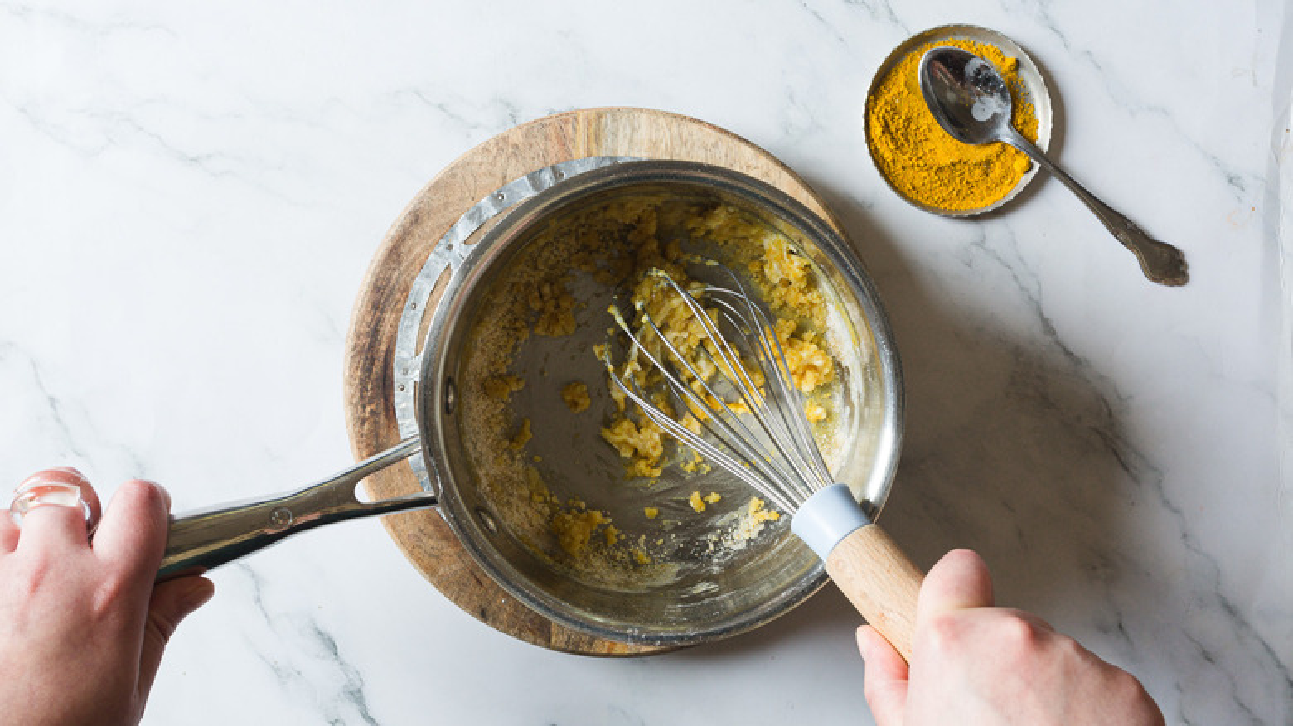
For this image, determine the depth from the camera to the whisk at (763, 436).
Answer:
454 millimeters
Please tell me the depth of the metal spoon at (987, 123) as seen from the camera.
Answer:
467 millimeters
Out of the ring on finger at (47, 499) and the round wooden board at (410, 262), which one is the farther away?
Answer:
the round wooden board
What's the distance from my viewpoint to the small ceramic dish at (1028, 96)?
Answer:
479 millimeters
